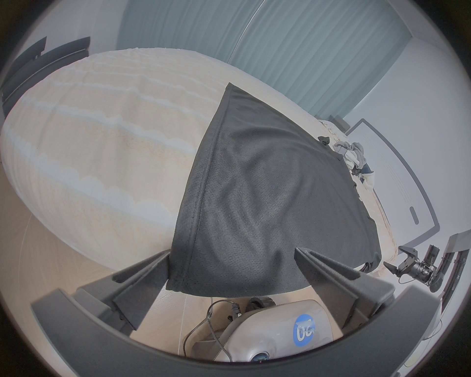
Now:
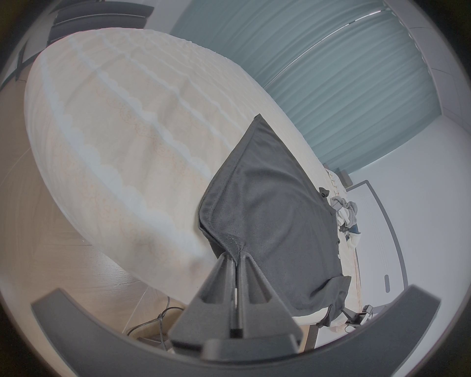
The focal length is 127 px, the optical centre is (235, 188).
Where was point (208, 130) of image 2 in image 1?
[179, 111]
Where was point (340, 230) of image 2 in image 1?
[352, 173]
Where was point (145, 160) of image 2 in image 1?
[120, 158]
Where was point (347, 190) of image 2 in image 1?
[347, 134]
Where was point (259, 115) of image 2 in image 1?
[229, 84]
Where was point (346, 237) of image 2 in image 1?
[360, 180]
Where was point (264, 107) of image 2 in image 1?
[233, 78]
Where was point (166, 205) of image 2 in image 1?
[154, 192]
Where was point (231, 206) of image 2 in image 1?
[227, 172]
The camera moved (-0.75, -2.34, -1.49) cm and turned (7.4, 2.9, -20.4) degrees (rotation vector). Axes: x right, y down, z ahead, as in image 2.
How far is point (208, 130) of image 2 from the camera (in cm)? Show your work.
Same point in image 1: (179, 111)
Lens distortion: too large to triangulate
Estimated depth ≈ 18.1 cm
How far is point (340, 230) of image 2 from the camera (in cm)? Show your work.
Same point in image 1: (352, 173)
Lens distortion: too large to triangulate
Estimated depth ≈ 58.6 cm
